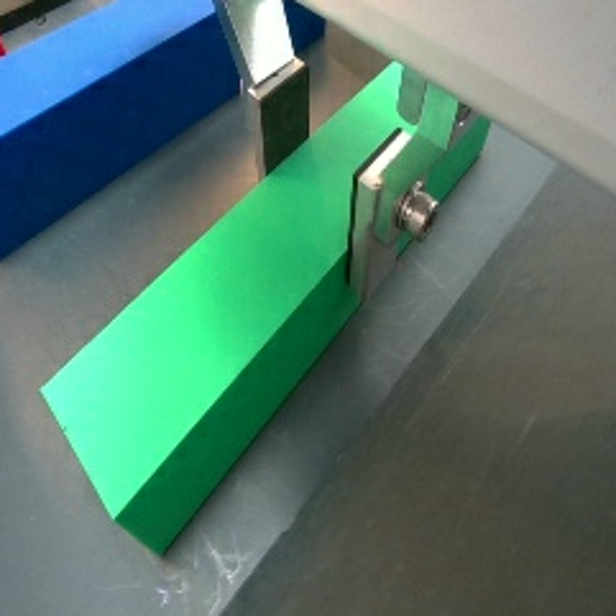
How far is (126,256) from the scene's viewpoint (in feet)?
0.554

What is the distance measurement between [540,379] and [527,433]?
15 mm

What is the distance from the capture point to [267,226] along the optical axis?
0.141m

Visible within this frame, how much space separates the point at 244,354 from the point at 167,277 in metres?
0.035

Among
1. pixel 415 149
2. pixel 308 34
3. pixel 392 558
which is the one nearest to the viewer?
pixel 392 558

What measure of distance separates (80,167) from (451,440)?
17.0 centimetres

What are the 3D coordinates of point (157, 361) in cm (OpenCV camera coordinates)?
(-4.5, 1.2, 11.8)

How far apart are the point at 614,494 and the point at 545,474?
0.012 meters

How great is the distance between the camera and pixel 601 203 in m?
0.143

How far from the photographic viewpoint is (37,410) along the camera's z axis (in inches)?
5.49

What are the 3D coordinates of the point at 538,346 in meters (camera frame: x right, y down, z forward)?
(0.064, 0.008, 0.111)

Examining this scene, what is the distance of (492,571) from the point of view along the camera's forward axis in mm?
76

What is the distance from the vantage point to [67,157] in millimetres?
166

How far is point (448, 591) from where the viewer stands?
7.8cm

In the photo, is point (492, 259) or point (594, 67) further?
point (492, 259)

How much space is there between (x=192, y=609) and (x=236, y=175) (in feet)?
0.452

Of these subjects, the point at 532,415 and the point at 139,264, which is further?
the point at 139,264

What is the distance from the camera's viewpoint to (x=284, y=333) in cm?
12.7

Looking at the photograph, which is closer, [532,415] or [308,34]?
[532,415]

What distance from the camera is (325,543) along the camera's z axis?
104 mm

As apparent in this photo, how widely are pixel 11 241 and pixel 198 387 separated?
11.4 cm

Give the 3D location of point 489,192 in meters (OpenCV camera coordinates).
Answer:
(0.088, -0.042, 0.193)

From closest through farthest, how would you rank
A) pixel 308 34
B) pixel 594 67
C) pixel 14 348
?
pixel 594 67, pixel 14 348, pixel 308 34
